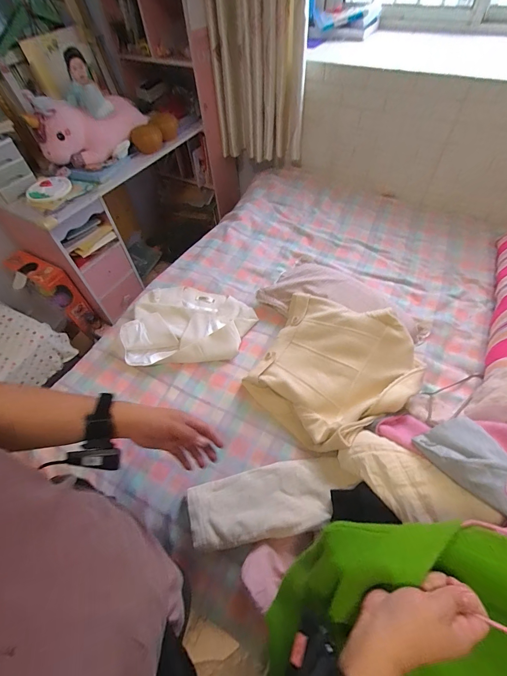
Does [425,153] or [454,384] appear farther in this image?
[425,153]

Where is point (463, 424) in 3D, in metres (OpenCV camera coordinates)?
(0.439, 0.180, 0.642)

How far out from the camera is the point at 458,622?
29.7cm

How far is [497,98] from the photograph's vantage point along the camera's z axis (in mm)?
1196

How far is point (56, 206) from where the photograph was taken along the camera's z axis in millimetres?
1146

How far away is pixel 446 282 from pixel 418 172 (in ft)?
2.127

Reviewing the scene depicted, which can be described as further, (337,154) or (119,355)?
(337,154)

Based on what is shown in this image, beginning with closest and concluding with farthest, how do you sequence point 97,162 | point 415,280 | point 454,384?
1. point 454,384
2. point 415,280
3. point 97,162

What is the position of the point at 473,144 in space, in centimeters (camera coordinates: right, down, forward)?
(94.9, -83.3, 132.0)

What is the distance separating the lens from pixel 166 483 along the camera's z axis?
0.819m

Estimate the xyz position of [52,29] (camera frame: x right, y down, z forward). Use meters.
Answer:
(-0.770, -1.183, 1.178)

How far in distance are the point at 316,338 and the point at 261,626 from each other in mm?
716

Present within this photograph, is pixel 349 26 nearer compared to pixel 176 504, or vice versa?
pixel 176 504

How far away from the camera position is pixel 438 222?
1.425 m

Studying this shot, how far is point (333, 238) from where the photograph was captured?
1.360 m

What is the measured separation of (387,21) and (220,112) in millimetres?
948

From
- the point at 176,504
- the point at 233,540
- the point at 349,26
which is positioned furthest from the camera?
the point at 349,26

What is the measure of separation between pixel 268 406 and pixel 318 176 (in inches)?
52.36

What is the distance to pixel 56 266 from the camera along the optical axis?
1428 mm

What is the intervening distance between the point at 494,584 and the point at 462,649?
9.8cm

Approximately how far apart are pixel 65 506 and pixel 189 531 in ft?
1.752

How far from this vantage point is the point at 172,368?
1012 mm

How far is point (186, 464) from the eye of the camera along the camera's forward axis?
0.496 metres
